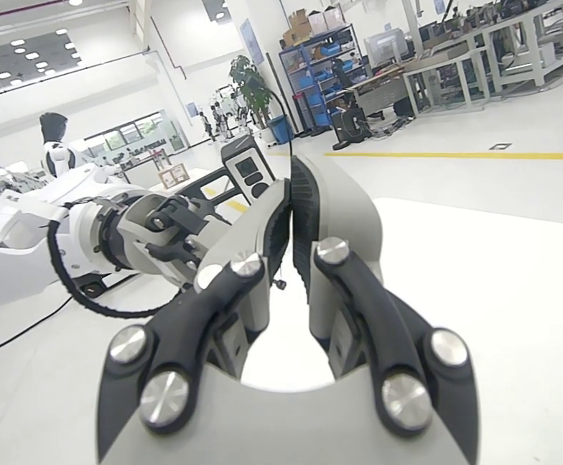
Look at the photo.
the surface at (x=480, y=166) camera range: 2247 mm
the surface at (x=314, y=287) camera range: 91 mm
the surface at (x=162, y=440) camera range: 62 mm
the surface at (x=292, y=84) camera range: 4734 mm
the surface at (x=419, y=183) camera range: 2411 mm
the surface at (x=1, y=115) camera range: 5885 mm
